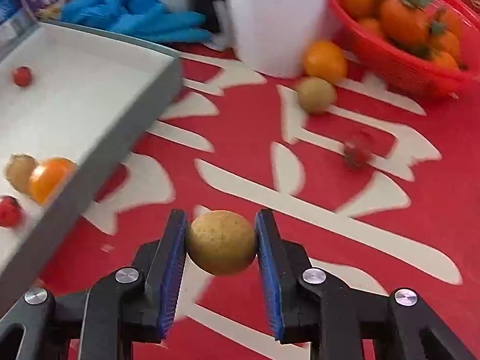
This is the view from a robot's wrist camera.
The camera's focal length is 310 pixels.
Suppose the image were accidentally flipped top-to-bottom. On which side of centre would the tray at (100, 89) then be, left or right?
left

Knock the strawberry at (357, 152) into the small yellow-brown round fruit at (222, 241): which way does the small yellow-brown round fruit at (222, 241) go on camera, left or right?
left

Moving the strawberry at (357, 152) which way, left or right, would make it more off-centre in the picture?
right

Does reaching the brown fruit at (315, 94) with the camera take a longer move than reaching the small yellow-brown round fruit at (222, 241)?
yes

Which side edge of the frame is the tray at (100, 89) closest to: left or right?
left

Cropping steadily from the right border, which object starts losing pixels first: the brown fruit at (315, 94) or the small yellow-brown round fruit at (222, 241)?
the brown fruit

